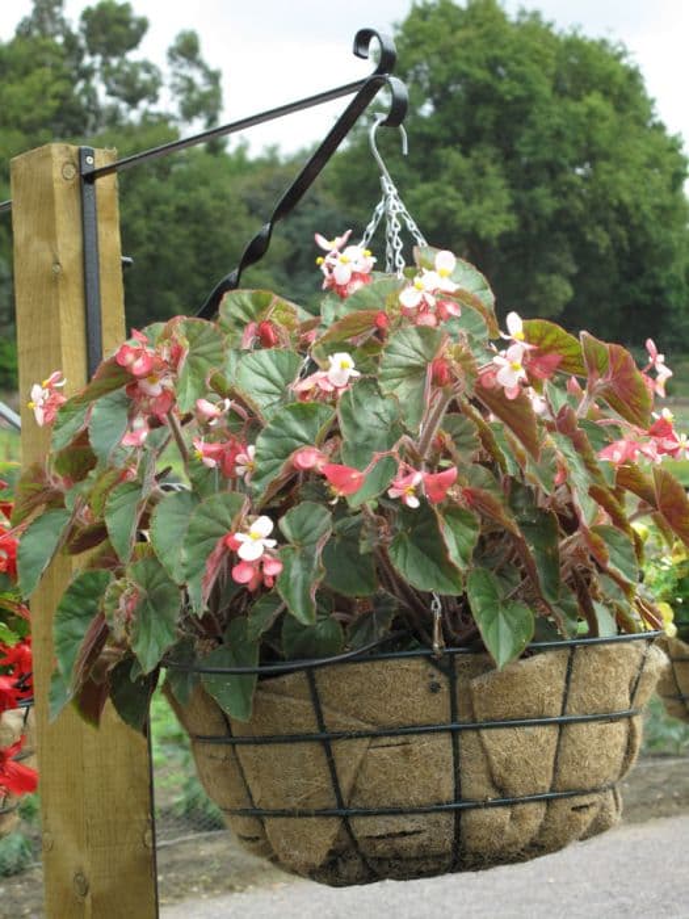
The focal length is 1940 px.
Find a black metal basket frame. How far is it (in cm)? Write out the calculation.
Pixel: (415, 730)
Edge pixels: (198, 742), (639, 710)
Apparent size = √((639 − 198)² + (742 − 710)²) = 442 px
Actual size ≈ 34.6 cm
Distance = focal length × actual size ÷ apparent size = 1940 × 34.6 ÷ 442 = 151.9 cm
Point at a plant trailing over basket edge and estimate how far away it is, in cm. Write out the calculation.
Pixel: (344, 486)
Edge pixels: (24, 533), (675, 433)
Apparent size = √((675 − 24)² + (533 − 433)²) = 659 px
Actual size ≈ 51.6 cm
Distance = focal length × actual size ÷ apparent size = 1940 × 51.6 ÷ 659 = 151.9 cm
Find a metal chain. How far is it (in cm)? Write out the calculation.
Pixel: (390, 210)
Edge pixels: (381, 116), (398, 275)
Apparent size = √((398 − 381)² + (275 − 116)²) = 160 px
Actual size ≈ 13.9 cm
Distance = focal length × actual size ÷ apparent size = 1940 × 13.9 ÷ 160 = 168.5 cm
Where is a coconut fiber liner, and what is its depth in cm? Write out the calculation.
Pixel: (428, 759)
Edge pixels: (208, 787), (641, 727)
Apparent size = √((641 − 208)² + (787 − 727)²) = 437 px
Actual size ≈ 34.6 cm
Distance = focal length × actual size ÷ apparent size = 1940 × 34.6 ÷ 437 = 153.6 cm
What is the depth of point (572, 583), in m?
1.601
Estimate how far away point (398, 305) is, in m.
1.503
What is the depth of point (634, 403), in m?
1.583
